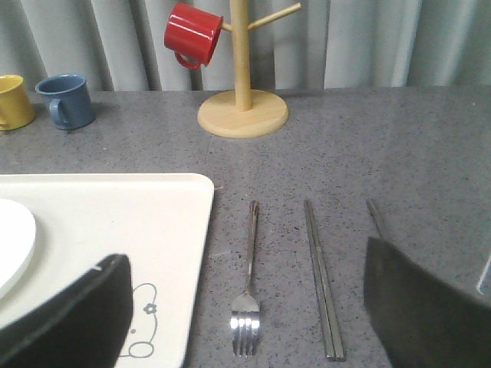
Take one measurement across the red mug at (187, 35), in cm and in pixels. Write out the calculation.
Physical span ≈ 7.0 cm
Edge pixels: (166, 28), (215, 45)
Span in pixels = √((215 - 166)² + (45 - 28)²) = 52 px
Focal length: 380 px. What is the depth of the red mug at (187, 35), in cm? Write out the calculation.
Depth = focal length × physical span / span in pixels = 380 × 7.0 / 52 = 51.2 cm
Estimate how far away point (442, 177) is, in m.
0.47
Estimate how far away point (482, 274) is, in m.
0.35
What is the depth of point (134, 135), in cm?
58.4
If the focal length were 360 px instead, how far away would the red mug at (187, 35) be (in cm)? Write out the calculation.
Depth = focal length × physical span / span in pixels = 360 × 7.0 / 52 = 48.5 cm
